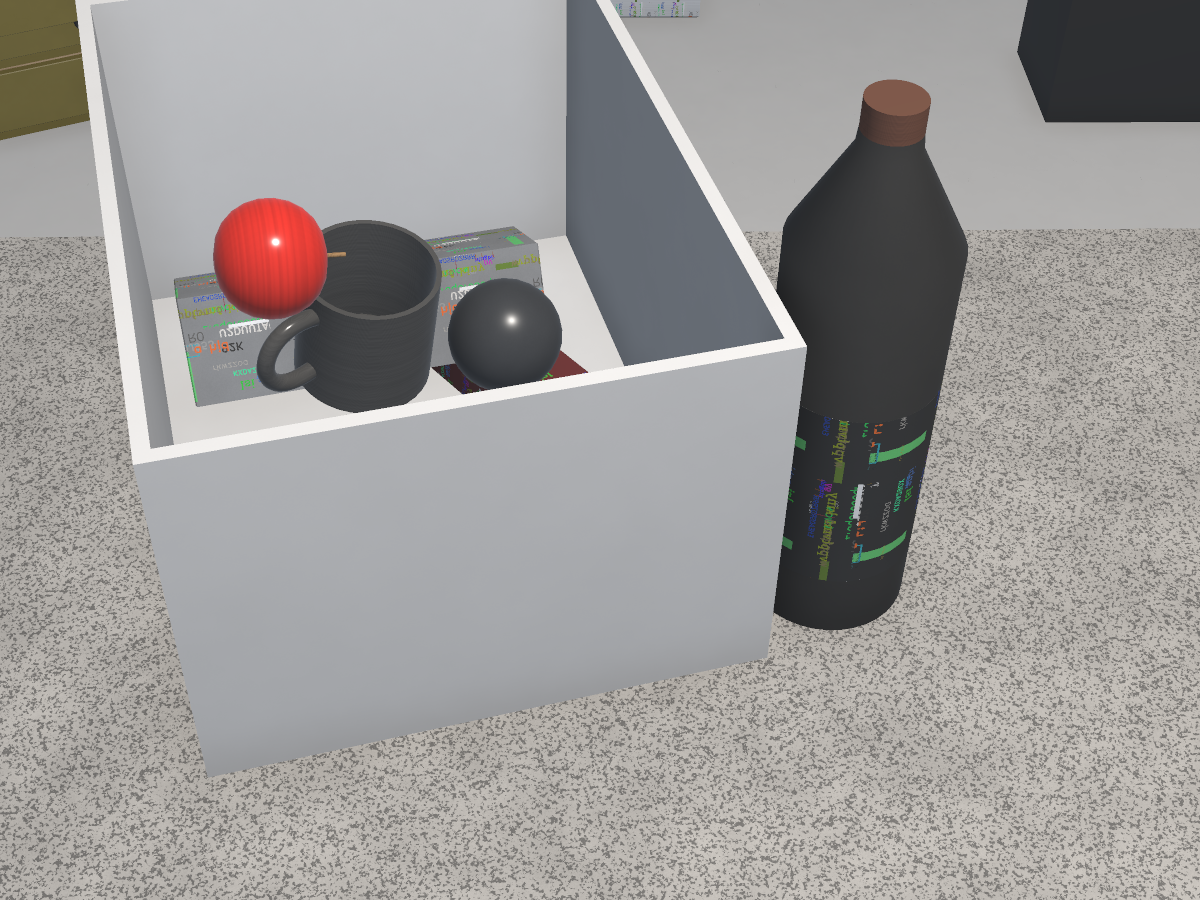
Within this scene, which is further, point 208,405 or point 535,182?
point 535,182

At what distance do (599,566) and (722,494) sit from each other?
0.230 feet

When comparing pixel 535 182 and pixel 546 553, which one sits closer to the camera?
pixel 546 553

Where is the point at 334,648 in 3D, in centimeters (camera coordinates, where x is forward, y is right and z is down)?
(82.9, -12.8, 9.6)

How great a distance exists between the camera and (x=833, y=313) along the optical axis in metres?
0.798

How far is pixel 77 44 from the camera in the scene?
237.1cm

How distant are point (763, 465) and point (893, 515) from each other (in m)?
0.104

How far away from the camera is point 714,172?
2.395 m

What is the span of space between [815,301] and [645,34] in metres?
1.948

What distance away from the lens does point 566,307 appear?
3.743ft

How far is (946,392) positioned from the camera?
1.091m

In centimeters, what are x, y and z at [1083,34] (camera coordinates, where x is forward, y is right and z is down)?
(239.6, 67.4, -57.9)

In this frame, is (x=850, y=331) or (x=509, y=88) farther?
(x=509, y=88)

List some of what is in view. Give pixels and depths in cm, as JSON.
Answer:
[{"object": "mug", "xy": [357, 344], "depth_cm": 93.4}]

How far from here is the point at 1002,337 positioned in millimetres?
1132

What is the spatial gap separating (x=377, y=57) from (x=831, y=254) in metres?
0.400

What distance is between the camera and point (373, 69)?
1.069 m

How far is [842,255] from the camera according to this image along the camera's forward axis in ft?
2.574
